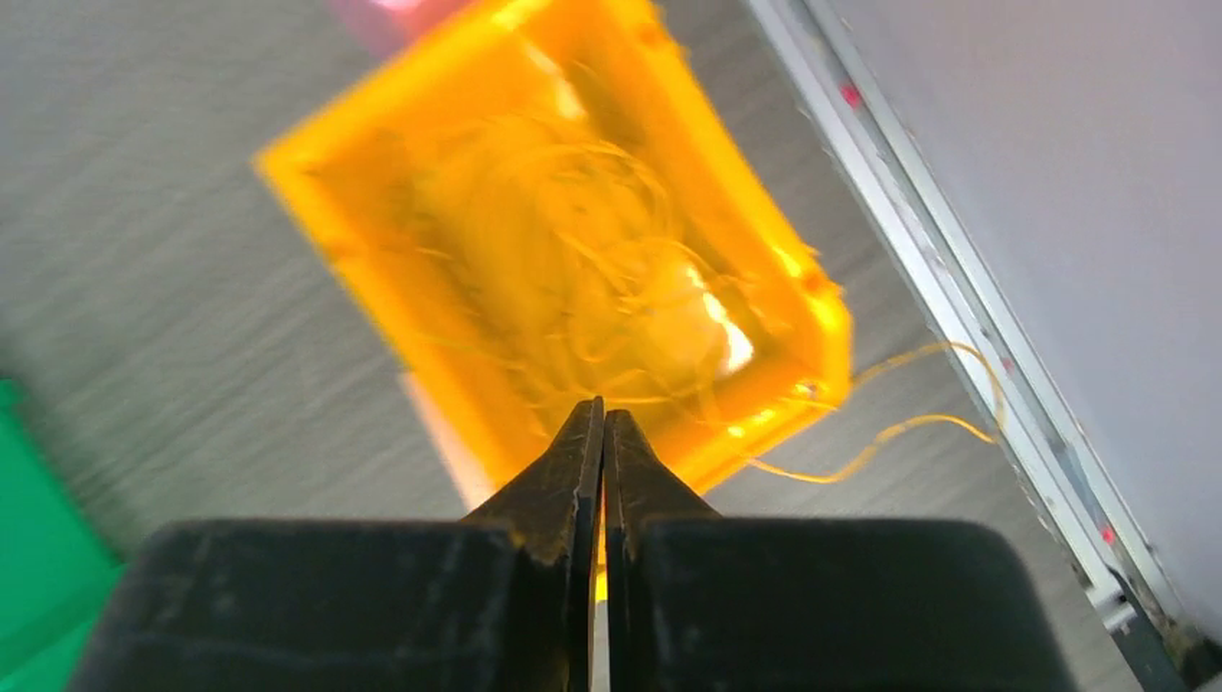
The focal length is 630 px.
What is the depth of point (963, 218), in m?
0.314
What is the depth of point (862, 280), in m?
0.272
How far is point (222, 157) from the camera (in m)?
0.252
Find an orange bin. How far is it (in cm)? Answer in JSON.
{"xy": [786, 310], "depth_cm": 21.1}
